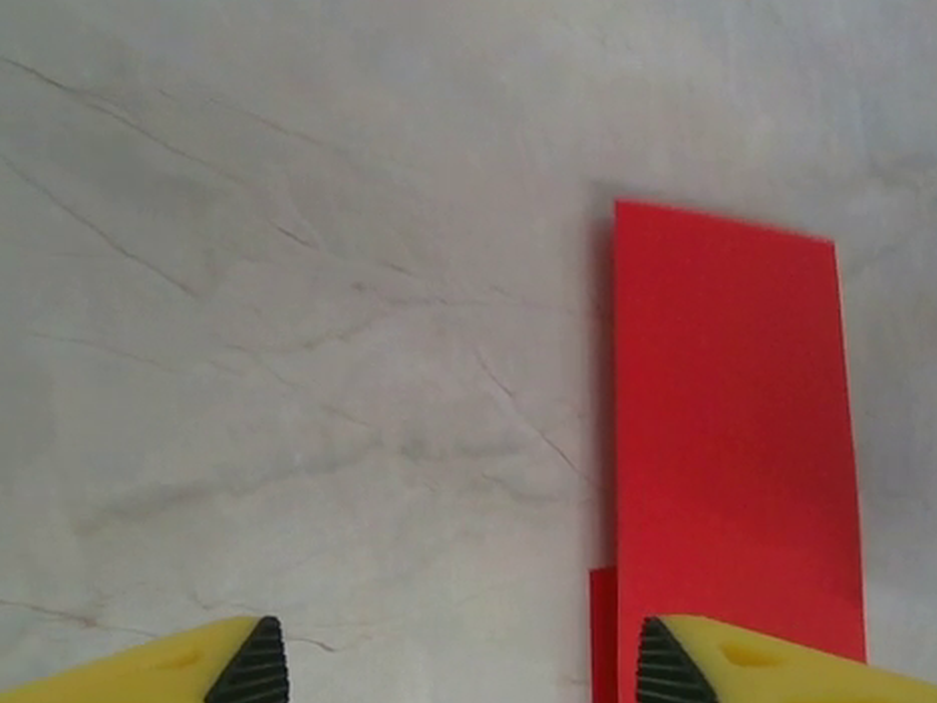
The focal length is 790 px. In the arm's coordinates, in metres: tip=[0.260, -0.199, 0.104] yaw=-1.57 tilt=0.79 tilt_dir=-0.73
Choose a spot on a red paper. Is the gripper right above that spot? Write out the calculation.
Red paper: at (727, 456)
Where the gripper would land: (226, 564)
Gap right in the image ≈ 0.146 m
Gap up in the image ≈ 0.019 m
Image right, in the arm's axes = (cos(yaw), sin(yaw)) = (cos(-1.57), sin(-1.57)) = (0.001, -1.000)
Image up, in the arm's axes = (-sin(yaw), cos(yaw)) = (1.000, 0.001)
Move = gap right × image right + gap up × image up = 0.146 × (0.001, -1.000) + 0.019 × (1.000, 0.001) = (0.019, -0.146) m
Target = tip + move = (0.260, -0.199) + (0.019, -0.146) = (0.279, -0.345) m
Distance to move = √(0.019² + (-0.146)²) = 0.147 m
Lined up (within 0.02 m)? 0.147 ≥ 0.02, so no
